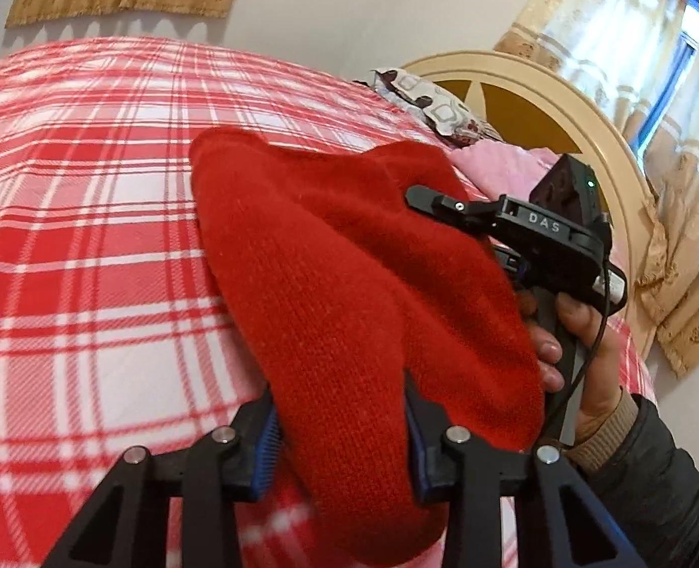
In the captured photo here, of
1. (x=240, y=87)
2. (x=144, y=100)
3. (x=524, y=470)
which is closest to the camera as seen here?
(x=524, y=470)

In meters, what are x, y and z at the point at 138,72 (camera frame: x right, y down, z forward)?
(-0.368, -0.382, 0.357)

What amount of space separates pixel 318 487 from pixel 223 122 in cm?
38.4

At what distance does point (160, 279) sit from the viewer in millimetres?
148

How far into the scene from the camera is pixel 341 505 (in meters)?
0.07

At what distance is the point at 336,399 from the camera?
8.7 cm

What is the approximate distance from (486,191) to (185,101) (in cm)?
63.7

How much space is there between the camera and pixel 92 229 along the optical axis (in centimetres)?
14.3

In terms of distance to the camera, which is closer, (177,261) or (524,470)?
(524,470)

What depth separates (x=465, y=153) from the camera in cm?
71.3

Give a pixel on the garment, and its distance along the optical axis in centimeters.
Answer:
(351,280), 11.0 centimeters

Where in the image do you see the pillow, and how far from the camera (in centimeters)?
(429, 104), 91.0 centimeters

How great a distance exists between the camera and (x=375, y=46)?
5.003 feet

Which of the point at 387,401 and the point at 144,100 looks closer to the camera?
the point at 387,401

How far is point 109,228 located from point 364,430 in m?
0.19

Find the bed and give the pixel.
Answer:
[72,256]

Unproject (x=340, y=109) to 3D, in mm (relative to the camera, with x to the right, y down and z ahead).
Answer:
(-17, -388, 612)

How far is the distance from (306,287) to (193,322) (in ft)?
0.25

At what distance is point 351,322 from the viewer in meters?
0.10

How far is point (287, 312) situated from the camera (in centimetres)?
10.1
